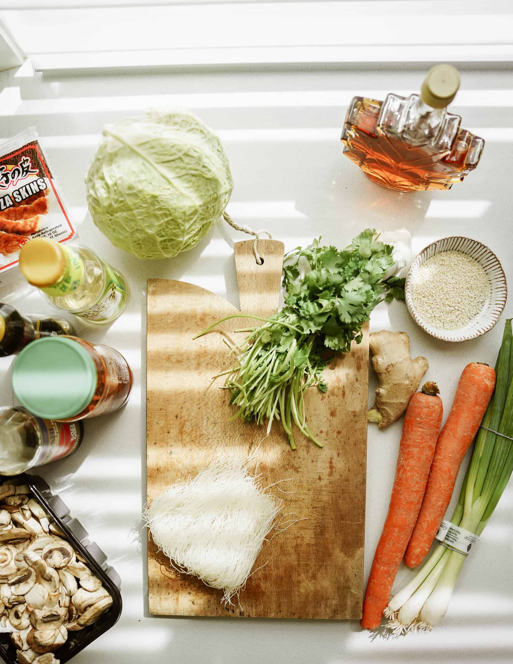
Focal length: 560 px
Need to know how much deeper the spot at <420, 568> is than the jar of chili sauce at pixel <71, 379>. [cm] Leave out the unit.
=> 10.8
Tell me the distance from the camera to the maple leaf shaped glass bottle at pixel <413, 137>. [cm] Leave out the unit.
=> 50.4
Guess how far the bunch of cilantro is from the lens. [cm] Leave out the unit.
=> 52.1
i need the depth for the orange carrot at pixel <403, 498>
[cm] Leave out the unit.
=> 56.2
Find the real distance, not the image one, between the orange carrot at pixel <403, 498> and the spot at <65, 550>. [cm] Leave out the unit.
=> 32.8
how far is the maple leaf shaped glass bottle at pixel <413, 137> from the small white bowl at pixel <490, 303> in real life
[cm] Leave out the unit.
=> 18.5
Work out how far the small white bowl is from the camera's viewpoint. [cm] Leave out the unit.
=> 56.8
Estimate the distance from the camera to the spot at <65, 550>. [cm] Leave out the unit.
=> 52.1
